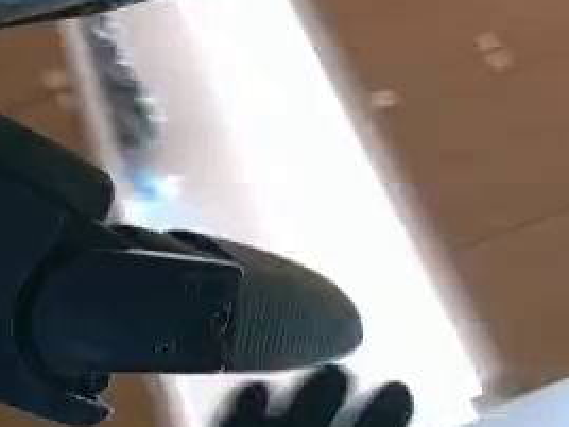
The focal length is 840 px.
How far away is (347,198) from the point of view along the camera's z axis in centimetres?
236.8

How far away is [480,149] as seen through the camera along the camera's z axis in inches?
85.82

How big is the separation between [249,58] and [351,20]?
36.6 centimetres

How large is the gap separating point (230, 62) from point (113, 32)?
41.9 cm

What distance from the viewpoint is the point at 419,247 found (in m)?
2.098

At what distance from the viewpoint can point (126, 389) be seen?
1.924m

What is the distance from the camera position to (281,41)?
2599mm

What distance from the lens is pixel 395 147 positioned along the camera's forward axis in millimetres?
2212

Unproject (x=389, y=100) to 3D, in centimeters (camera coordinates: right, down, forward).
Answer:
(28.8, -31.0, 227.7)

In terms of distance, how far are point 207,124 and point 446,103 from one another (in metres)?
0.726

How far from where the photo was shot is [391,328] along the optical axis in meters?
2.184

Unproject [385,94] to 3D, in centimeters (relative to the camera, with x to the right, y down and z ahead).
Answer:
(27.8, -33.0, 228.9)

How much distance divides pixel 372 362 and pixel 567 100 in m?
0.857

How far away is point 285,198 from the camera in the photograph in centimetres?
239.8

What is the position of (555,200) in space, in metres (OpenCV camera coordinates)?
(0.672, -0.034, 2.090)

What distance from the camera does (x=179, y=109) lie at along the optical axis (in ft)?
8.333

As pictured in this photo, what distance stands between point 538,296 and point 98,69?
4.807 feet

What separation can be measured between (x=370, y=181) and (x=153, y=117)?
691mm
